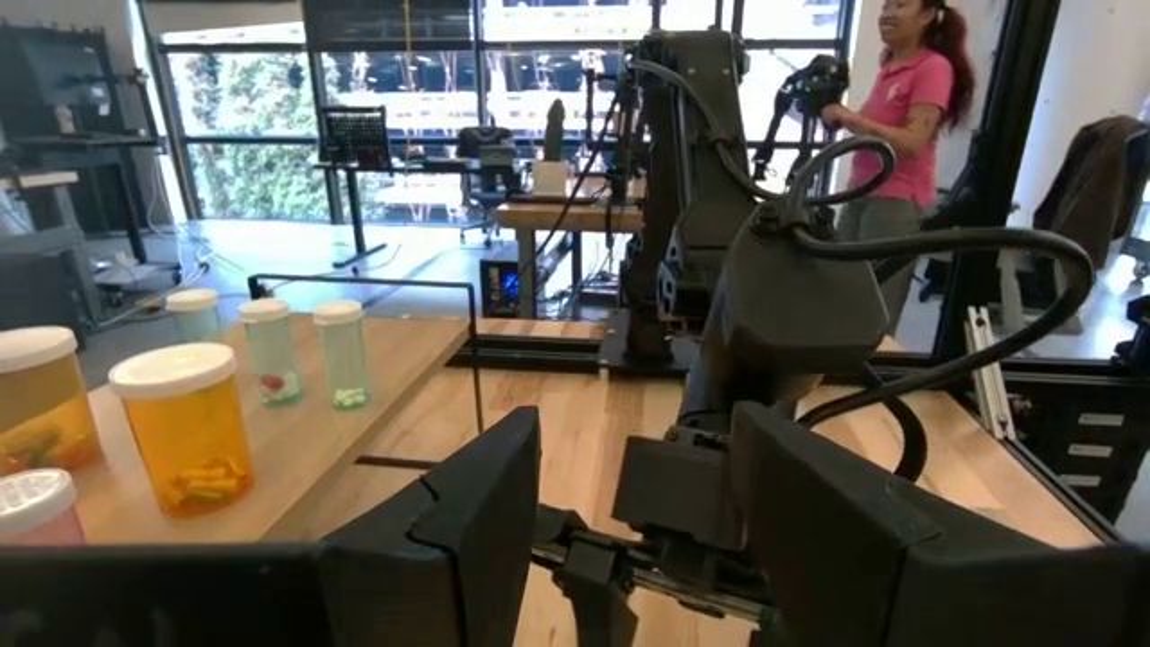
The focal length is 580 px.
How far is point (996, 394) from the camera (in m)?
0.624
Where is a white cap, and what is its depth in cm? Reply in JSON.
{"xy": [169, 371], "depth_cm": 23.8}
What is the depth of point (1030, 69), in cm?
57.9
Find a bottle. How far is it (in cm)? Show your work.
Location: (342, 313)
Edges: (337, 301), (348, 408)
Size in the image = sqrt((348 - 337)^2 + (408 - 301)^2) = 108 px
Physical size: about 6.5 cm
Distance from the camera = focal length * physical size / size in the image = 580 * 6.5 / 108 = 34.9 cm
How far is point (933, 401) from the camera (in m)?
0.678
